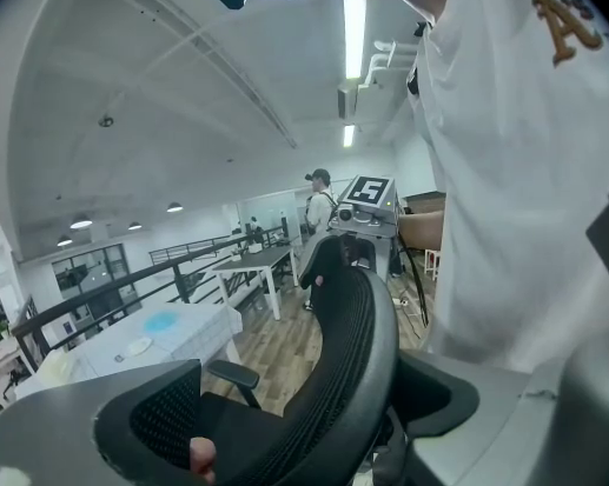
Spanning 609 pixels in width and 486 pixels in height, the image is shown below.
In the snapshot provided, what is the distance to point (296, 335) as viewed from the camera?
5.628 ft

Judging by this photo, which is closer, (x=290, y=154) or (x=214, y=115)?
(x=214, y=115)

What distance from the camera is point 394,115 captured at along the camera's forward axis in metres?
3.290

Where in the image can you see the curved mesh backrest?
(351, 351)

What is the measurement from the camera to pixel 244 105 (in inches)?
113.07

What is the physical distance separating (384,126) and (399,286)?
148.08 inches

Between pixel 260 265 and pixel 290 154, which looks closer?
pixel 260 265

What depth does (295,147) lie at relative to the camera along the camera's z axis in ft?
17.157

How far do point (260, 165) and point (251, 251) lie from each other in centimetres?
392.9

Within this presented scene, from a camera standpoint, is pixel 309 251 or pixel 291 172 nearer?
pixel 309 251

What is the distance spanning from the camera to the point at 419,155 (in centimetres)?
356.3

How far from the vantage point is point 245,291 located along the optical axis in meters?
2.919

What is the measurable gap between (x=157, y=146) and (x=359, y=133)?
4899 millimetres

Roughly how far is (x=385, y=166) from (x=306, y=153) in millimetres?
2394

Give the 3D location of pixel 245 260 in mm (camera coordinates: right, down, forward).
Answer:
(-811, 236, 2370)

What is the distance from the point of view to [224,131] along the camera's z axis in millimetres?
3604

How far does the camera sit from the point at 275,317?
2.073 metres

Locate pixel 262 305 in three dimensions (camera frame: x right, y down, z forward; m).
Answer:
(-0.633, 0.934, 2.517)
